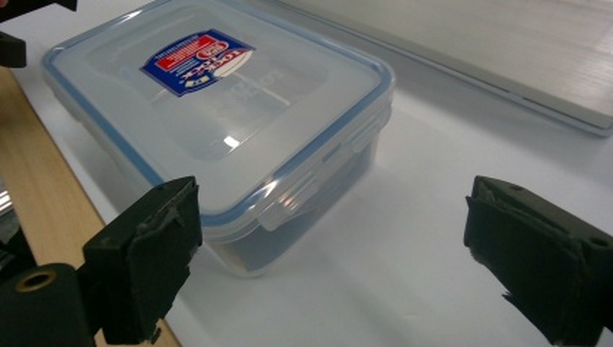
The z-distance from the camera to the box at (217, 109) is 15.2 cm.
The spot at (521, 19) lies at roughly 26.8 cm from the camera.
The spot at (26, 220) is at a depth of 21.2 cm.
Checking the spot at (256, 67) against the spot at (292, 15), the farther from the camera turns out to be the spot at (292, 15).
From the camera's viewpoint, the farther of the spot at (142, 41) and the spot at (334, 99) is the spot at (142, 41).
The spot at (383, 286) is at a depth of 16.1 cm.
